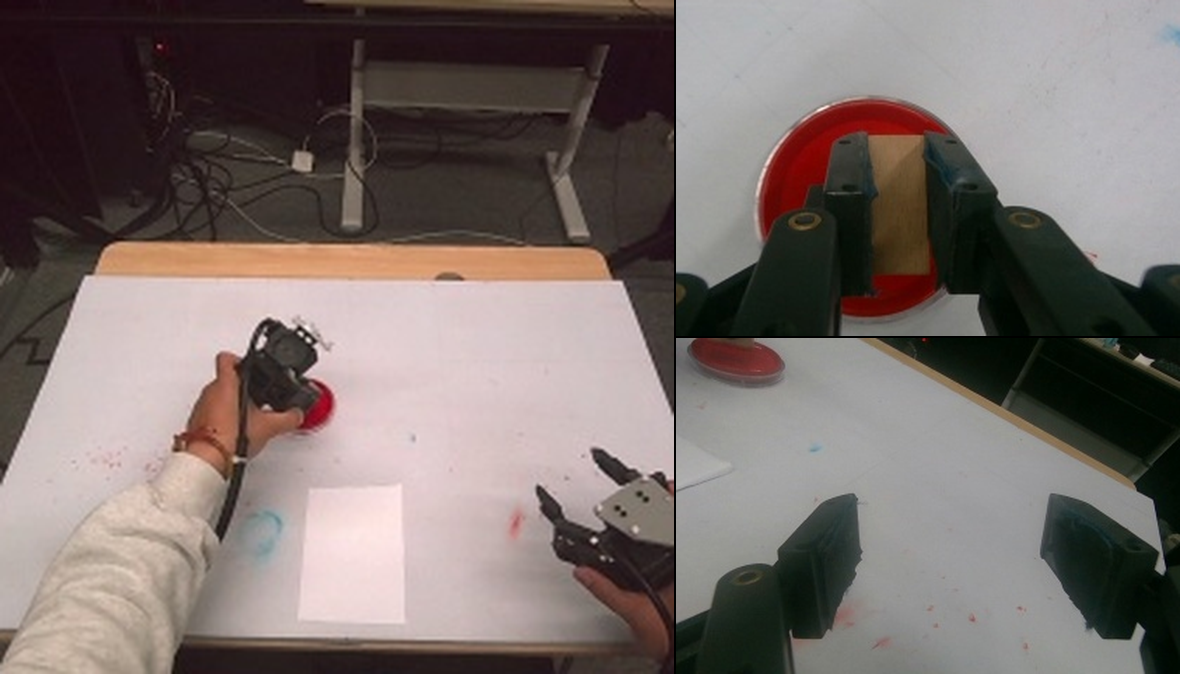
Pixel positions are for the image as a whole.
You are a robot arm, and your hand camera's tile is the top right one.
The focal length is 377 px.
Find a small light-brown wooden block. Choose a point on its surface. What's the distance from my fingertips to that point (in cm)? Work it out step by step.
Where the fingertips would meet: pixel (891, 172), depth ≈ 10.8 cm
Small light-brown wooden block: pixel (900, 207), depth ≈ 10.0 cm
Forward = object depth − fingertip depth = 10.0 − 10.8 = -0.8 cm
Right of the fingertips ≈ 0.2 cm
Down from the fingertips ≈ 0.9 cm
Straight-line distance = √(forward² + right² + down²) = √((-0.8)² + 0.2² + 0.9²) = 1.2 cm
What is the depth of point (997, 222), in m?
0.08
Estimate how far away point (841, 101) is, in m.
0.14
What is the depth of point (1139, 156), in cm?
14.1
